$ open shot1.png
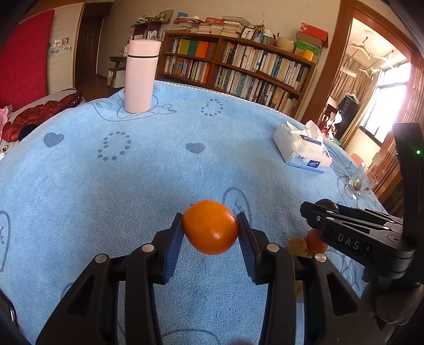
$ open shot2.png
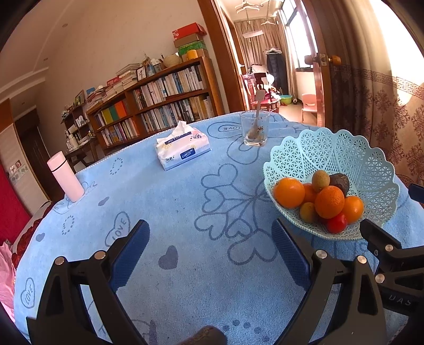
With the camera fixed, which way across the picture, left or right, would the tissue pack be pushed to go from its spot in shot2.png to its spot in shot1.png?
right

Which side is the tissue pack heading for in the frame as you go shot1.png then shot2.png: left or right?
left

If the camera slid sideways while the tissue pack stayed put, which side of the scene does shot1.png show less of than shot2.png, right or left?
right

